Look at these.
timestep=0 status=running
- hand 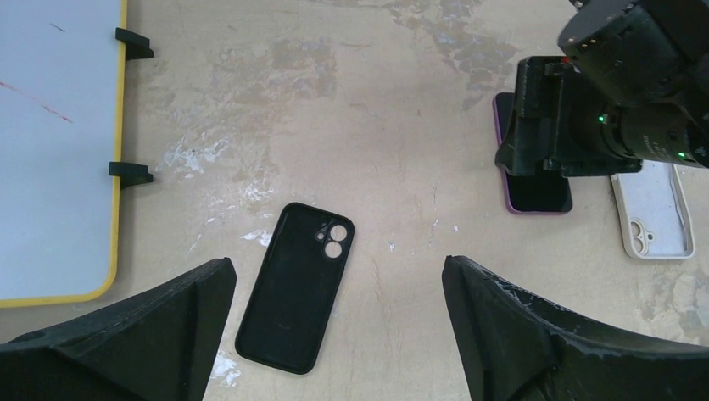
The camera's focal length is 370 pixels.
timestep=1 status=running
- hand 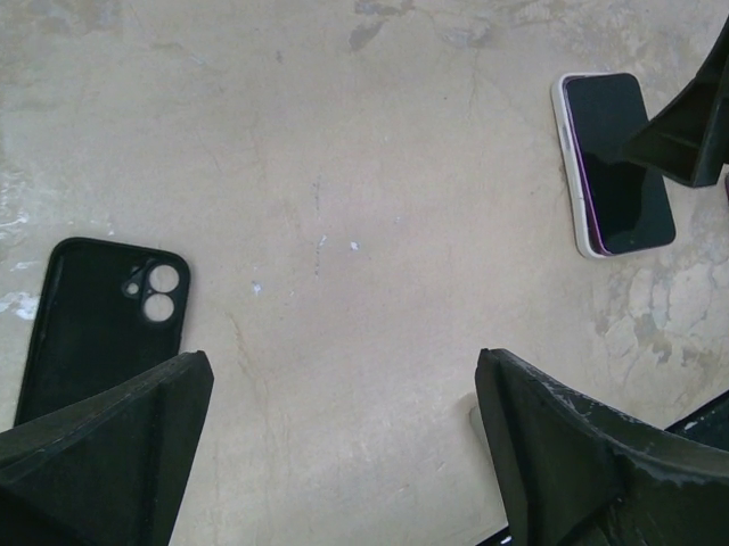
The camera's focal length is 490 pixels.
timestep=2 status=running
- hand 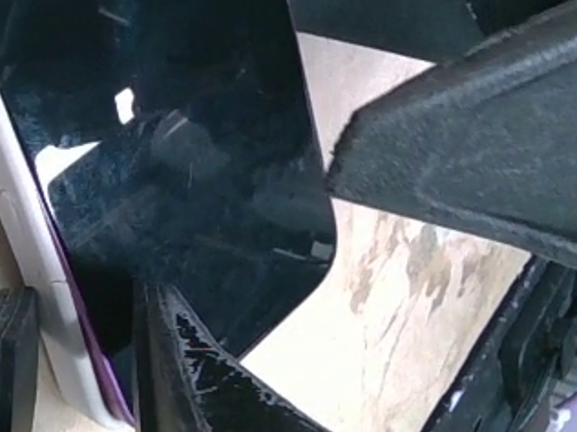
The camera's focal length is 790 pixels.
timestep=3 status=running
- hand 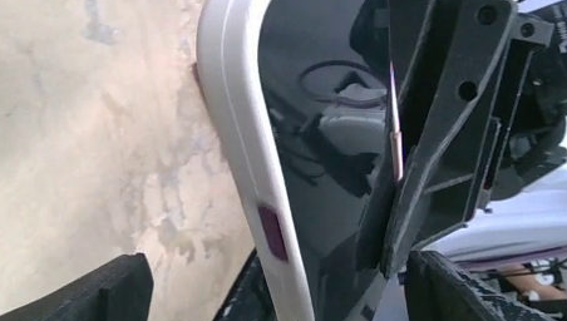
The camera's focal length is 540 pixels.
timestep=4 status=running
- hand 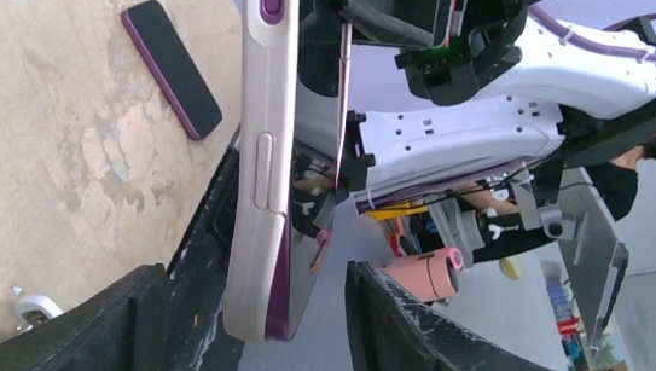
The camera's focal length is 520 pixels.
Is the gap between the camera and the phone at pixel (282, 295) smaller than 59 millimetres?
No.
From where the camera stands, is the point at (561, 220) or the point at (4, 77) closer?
The point at (4, 77).
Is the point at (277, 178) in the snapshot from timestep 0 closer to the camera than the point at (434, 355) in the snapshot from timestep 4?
No.
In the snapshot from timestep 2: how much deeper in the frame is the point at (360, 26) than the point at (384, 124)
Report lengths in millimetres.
78 millimetres.
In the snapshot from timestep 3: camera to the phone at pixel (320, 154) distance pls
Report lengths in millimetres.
123 millimetres.
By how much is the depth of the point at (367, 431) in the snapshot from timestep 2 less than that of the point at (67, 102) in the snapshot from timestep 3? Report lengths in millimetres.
77 millimetres.
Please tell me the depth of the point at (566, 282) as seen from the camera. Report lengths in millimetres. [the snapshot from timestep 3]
868 millimetres.
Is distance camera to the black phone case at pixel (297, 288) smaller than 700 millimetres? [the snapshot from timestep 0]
Yes.
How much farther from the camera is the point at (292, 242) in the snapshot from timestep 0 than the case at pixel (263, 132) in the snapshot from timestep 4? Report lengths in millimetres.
248 millimetres.
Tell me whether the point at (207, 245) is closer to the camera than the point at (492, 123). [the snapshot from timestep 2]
No.
